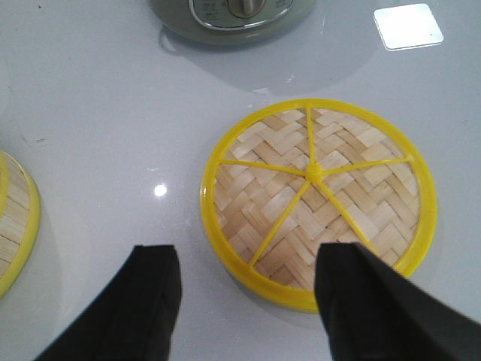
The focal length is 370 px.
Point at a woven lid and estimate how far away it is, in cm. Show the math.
Position in the image: (311, 172)
Opposite edges: (211, 240), (422, 158)
Size in pixels = √((422 - 211)² + (240 - 158)²) = 226 px
Physical size ≈ 21.6 cm
Depth = focal length × physical size / size in pixels = 370 × 21.6 / 226 = 35.4 cm
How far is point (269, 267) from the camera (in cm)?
31.7
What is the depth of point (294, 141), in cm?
36.8
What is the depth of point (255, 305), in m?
0.33
